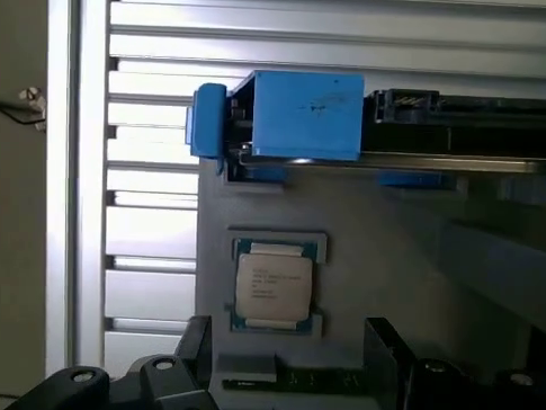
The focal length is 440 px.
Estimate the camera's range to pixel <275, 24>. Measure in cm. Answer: Pixel <275, 24> sits about 25.5 centimetres away.
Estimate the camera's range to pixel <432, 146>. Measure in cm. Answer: Pixel <432, 146> sits about 11.0 centimetres away.
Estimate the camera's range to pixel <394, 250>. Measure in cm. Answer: Pixel <394, 250> sits about 26.4 centimetres away.
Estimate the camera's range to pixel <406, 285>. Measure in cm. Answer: Pixel <406, 285> sits about 26.6 centimetres away.
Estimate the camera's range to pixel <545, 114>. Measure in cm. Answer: Pixel <545, 114> sits about 11.1 centimetres away.
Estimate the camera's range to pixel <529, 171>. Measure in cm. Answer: Pixel <529, 171> sits about 11.8 centimetres away.
